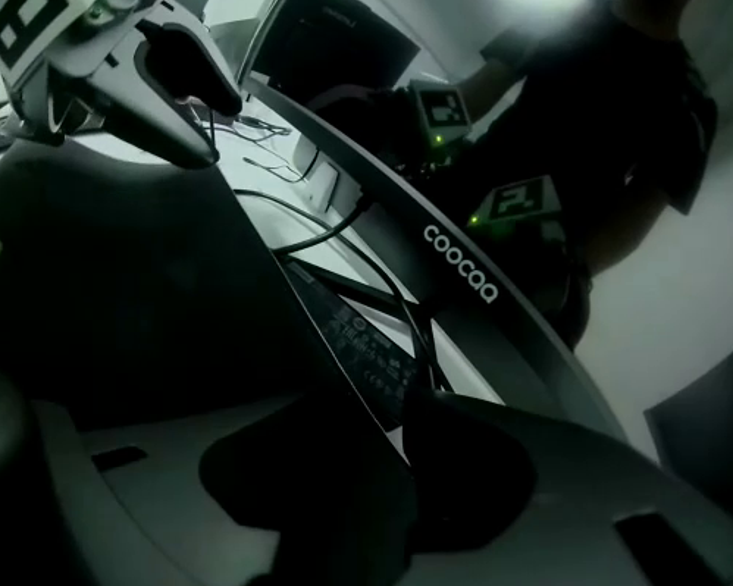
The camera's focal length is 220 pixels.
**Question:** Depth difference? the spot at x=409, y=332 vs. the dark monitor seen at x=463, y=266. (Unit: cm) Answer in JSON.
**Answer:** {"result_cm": 10.2}

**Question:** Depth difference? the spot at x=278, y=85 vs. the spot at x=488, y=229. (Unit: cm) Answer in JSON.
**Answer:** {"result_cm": 6.1}

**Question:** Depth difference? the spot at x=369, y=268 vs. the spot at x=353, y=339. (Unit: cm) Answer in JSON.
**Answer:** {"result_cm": 9.7}

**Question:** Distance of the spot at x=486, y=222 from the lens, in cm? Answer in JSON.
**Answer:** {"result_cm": 8.3}

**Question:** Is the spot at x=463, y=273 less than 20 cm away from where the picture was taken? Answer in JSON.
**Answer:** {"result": true}

